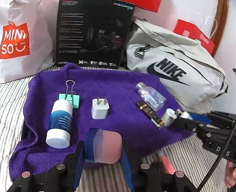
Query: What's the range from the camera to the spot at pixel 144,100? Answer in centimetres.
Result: Around 28.7 centimetres.
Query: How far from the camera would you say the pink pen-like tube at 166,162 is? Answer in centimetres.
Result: Around 17.2 centimetres.
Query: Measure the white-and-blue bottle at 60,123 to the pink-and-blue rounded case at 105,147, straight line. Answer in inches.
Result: Around 3.4 inches.
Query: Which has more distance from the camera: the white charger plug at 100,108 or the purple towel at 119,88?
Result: The purple towel.
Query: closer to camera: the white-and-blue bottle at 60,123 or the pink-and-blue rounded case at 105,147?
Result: The pink-and-blue rounded case.
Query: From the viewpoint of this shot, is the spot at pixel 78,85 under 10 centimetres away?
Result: No.
